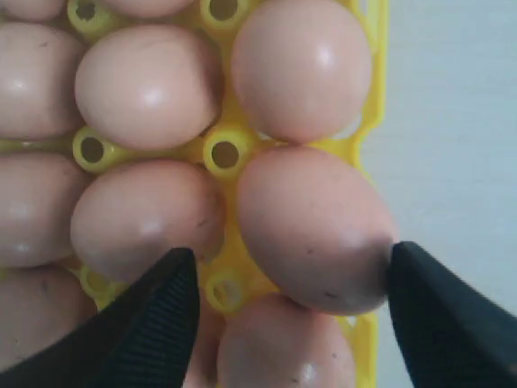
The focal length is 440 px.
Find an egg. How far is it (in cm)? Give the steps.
Pixel: (303, 60)
Opposite edges: (231, 68), (371, 68)
Span in pixels = 371 − 231 = 140 px
Real span ≈ 4.1 cm
Distance from the camera = focal length × real span ÷ span in pixels = 440 × 4.1 ÷ 140 = 12.9 cm
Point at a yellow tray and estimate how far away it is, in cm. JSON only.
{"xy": [231, 280], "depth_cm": 15.2}
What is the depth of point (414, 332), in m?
0.10
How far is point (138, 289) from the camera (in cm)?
9.4
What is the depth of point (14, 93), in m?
0.15
